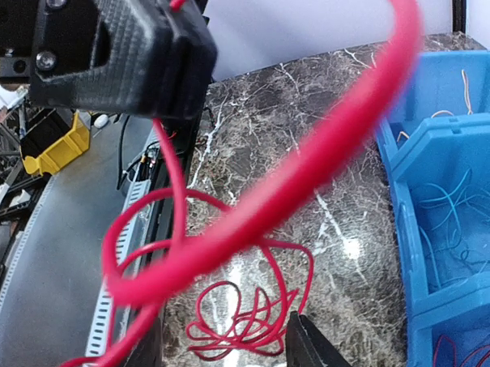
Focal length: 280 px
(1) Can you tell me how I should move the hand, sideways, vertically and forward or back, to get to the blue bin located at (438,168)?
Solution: Right: 21.8 centimetres, up: 1.0 centimetres, forward: 15.0 centimetres
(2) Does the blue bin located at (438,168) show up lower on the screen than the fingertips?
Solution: No
